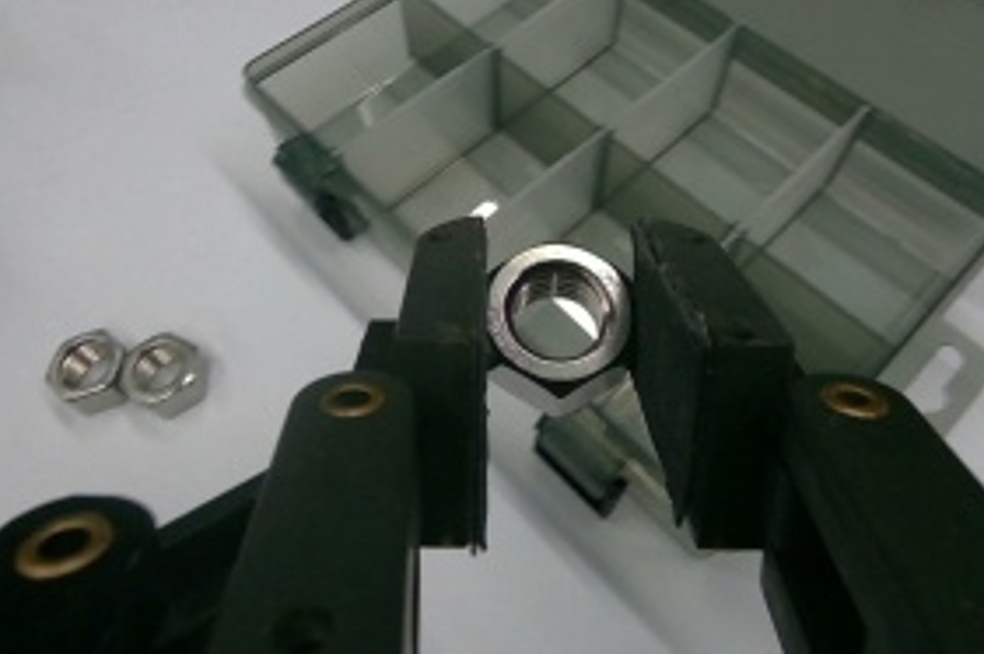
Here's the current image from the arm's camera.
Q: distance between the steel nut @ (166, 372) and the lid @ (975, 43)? about 309 mm
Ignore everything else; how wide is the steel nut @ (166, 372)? about 23 mm
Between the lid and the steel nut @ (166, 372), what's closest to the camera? the steel nut
